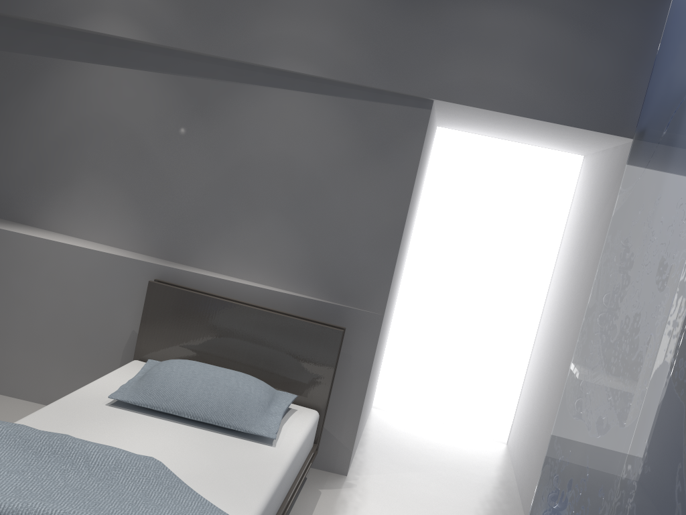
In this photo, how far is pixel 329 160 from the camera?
302cm

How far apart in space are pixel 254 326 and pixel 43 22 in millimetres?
1973

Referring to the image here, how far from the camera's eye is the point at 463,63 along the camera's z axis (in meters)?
2.84

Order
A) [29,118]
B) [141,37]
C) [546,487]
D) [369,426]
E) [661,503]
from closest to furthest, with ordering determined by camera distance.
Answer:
1. [661,503]
2. [546,487]
3. [141,37]
4. [29,118]
5. [369,426]

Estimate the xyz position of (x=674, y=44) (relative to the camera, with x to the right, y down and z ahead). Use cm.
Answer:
(138, -89, 248)

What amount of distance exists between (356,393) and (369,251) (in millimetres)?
747

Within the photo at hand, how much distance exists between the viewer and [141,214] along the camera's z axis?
10.6 feet

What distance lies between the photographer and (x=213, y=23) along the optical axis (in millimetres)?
2985

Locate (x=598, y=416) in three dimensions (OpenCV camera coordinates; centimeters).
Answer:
(100, 62, 232)

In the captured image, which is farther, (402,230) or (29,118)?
(29,118)

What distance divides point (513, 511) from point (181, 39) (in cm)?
302

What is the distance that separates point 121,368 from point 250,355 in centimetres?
61

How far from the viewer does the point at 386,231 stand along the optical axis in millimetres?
3009

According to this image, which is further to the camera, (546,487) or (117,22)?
(117,22)

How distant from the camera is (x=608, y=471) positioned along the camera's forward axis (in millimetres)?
2081

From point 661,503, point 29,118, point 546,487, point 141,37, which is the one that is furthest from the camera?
point 29,118

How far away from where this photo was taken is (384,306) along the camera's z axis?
120 inches

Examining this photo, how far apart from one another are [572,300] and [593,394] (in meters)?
0.90

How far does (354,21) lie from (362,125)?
1.62 ft

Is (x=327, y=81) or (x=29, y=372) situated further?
(x=29, y=372)

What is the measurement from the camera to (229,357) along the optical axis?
297 cm

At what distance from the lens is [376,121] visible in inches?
117

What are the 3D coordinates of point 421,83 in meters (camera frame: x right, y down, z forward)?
(0.38, -0.84, 2.88)
